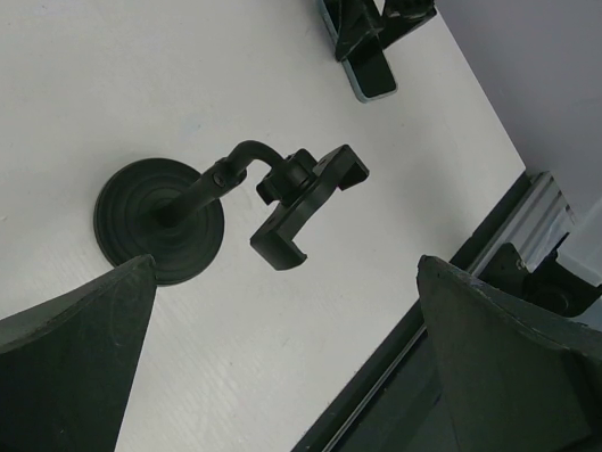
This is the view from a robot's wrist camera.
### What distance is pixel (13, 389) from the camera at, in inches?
about 2.9 in

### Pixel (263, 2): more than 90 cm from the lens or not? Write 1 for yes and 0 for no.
0

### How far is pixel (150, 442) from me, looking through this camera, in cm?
about 35.3 cm

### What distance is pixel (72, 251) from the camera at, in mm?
about 349 mm

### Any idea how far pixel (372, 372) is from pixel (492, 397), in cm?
about 41.0 cm

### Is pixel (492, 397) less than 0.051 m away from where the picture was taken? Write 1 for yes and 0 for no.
0

